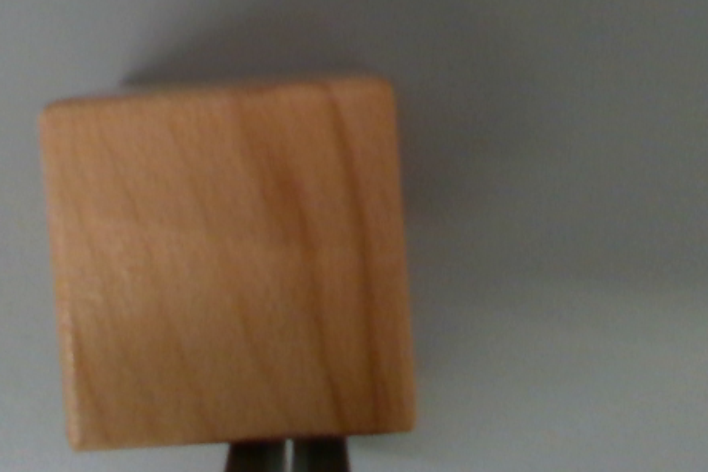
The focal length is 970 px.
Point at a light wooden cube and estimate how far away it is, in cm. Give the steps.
Position in the image: (227, 220)
Edges: (215, 88), (240, 439)
Size in the image = √((240 − 215)² + (439 − 88)²) = 352 px
Real size ≈ 4.3 cm
Depth = focal length × real size ÷ size in the image = 970 × 4.3 ÷ 352 = 11.8 cm
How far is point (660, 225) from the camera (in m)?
0.159
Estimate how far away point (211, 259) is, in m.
0.118
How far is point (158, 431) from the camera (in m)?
0.120
